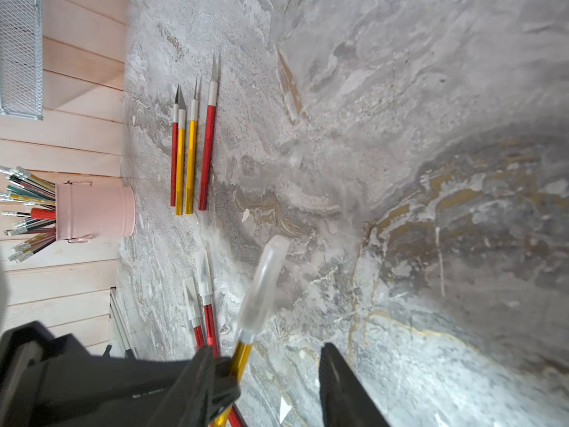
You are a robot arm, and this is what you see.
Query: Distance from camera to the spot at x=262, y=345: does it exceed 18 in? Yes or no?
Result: No
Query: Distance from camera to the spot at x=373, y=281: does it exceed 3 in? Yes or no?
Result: Yes
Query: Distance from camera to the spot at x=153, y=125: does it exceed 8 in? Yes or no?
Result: Yes
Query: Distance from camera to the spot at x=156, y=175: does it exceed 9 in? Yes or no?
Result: Yes
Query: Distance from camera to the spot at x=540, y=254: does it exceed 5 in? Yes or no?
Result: No
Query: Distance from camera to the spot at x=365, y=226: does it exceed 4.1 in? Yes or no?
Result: Yes
